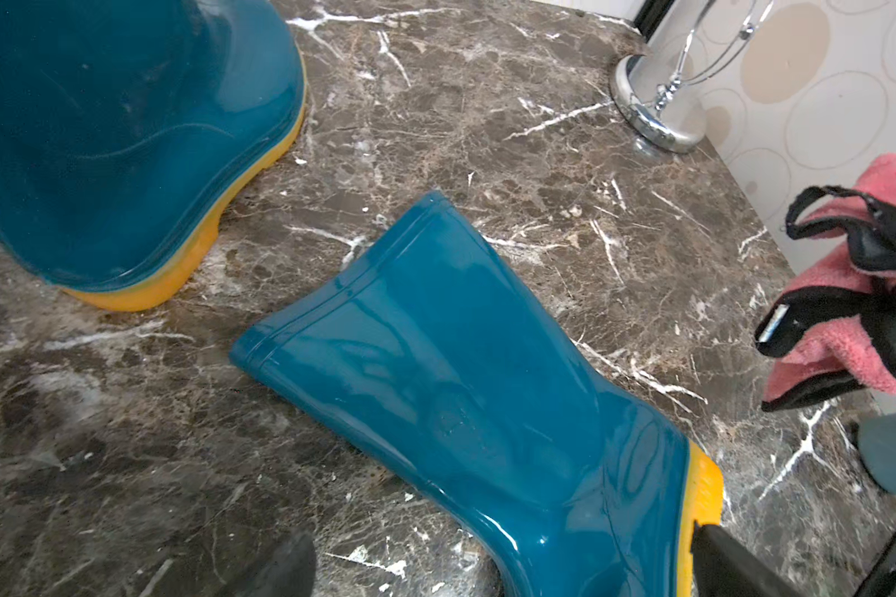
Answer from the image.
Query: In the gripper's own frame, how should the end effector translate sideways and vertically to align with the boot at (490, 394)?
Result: Left 0.6 cm, then down 5.6 cm
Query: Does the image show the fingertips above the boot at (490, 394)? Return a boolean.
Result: False
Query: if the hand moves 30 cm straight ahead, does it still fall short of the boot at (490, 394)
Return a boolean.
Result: False
